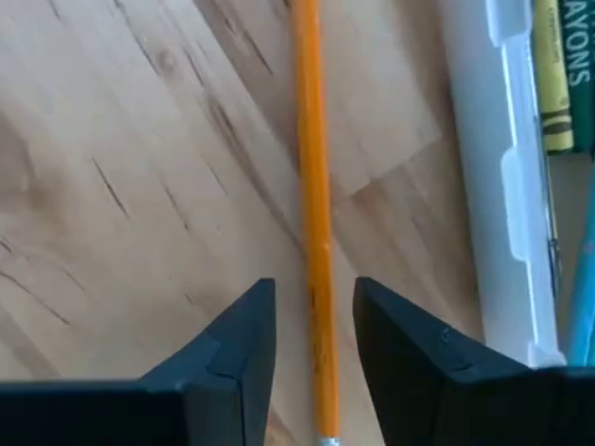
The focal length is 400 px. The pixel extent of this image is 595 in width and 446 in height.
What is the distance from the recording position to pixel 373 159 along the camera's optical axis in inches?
4.70

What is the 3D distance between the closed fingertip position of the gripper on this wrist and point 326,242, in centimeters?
1.5

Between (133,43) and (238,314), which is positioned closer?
(238,314)

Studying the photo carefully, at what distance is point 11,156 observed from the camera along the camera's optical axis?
0.100 meters

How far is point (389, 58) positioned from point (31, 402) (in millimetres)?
115

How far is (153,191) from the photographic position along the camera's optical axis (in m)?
0.109

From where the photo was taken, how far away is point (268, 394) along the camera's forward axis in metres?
0.085

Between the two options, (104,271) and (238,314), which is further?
(104,271)

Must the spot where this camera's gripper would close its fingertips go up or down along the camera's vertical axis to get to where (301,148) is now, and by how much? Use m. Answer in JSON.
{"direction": "up", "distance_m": 0.039}

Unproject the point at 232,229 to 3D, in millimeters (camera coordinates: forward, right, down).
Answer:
(114, -19, 2)

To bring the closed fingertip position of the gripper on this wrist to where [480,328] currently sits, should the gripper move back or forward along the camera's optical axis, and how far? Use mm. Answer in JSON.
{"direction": "forward", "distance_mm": 23}

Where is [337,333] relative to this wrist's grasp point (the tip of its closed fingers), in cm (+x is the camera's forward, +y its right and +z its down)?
(1.4, 0.8, 1.5)

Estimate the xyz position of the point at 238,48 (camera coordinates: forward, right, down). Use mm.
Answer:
(108, -16, -47)

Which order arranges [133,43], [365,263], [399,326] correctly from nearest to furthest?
[399,326] → [133,43] → [365,263]

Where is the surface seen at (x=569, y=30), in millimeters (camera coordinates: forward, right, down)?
(109, 71, -51)

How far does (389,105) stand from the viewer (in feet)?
0.388

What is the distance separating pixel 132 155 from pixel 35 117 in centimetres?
2.6

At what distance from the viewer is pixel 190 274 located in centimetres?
11.3

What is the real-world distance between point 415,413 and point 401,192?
0.068m

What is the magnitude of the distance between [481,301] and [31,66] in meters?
0.144

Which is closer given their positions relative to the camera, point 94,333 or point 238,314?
point 238,314

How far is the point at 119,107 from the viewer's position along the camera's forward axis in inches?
4.09

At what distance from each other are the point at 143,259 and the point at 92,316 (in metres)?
0.022

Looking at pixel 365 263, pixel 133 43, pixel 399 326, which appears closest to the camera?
pixel 399 326

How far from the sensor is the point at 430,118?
0.121 meters

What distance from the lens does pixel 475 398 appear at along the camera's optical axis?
0.052 metres

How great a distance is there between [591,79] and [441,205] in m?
0.049
